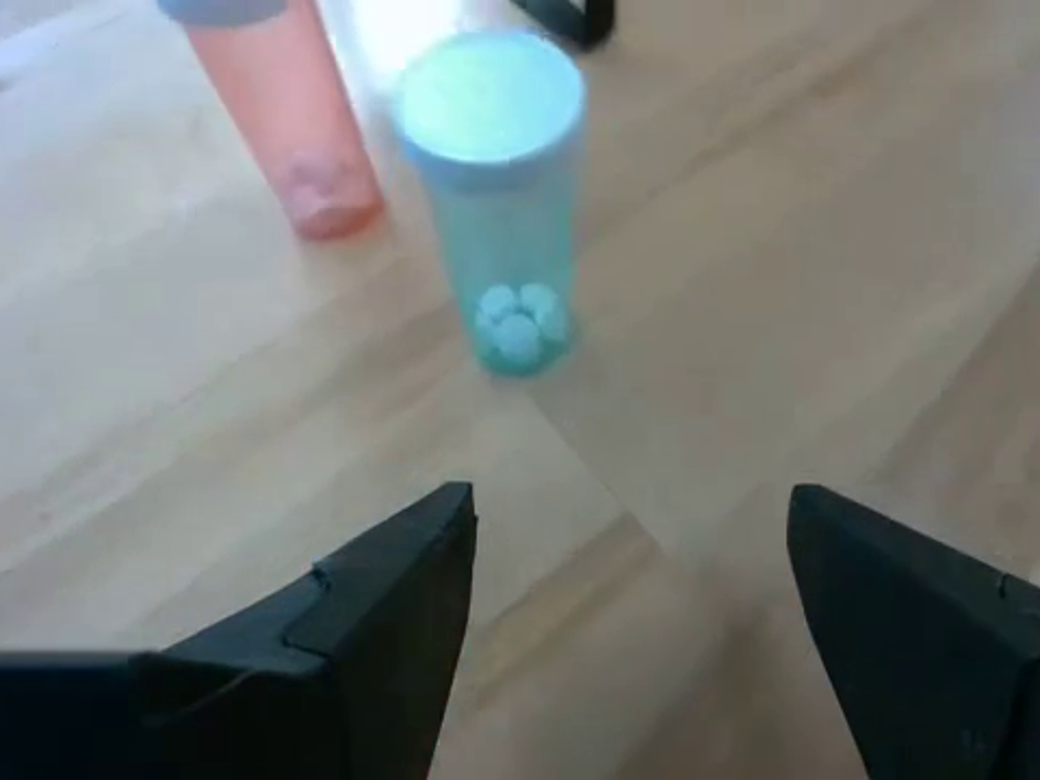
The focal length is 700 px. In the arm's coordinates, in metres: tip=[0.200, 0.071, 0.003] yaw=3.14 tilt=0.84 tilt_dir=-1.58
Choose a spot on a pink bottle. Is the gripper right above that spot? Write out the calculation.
Pink bottle: at (258, 40)
Going straight down, the gripper lands at: (639, 552)
Offset right in the image ≈ -0.063 m
Offset up in the image ≈ 0.071 m
Image right, in the arm's axes = (cos(yaw), sin(yaw)) = (cos(3.14), sin(3.14)) = (-1.000, 0.002)
Image up, in the arm's axes = (-sin(yaw), cos(yaw)) = (-0.002, -1.000)
Move = offset right * image right + offset up * image up = -0.063 * (-1.000, 0.002) + 0.071 * (-0.002, -1.000) = (0.063, -0.071) m
Goal = tip + move = (0.200, 0.071) + (0.063, -0.071) = (0.263, 0.000) m
Distance to move = sqrt(0.063^2 + (-0.071)^2) = 0.095 m
Lined up (within 0.02 m)? 0.095 >= 0.02, so no
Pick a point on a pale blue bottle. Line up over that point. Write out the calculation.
Pale blue bottle: at (488, 94)
Going straight down, the gripper lands at: (639, 552)
Offset right in the image ≈ -0.023 m
Offset up in the image ≈ 0.049 m
Image right, in the arm's axes = (cos(yaw), sin(yaw)) = (cos(3.14), sin(3.14)) = (-1.000, 0.002)
Image up, in the arm's axes = (-sin(yaw), cos(yaw)) = (-0.002, -1.000)
Move = offset right * image right + offset up * image up = -0.023 * (-1.000, 0.002) + 0.049 * (-0.002, -1.000) = (0.023, -0.049) m
Goal = tip + move = (0.200, 0.071) + (0.023, -0.049) = (0.223, 0.022) m
Distance to move = sqrt(0.023^2 + (-0.049)^2) = 0.054 m
Lined up before moving (within 0.02 m)? 0.054 >= 0.02, so no
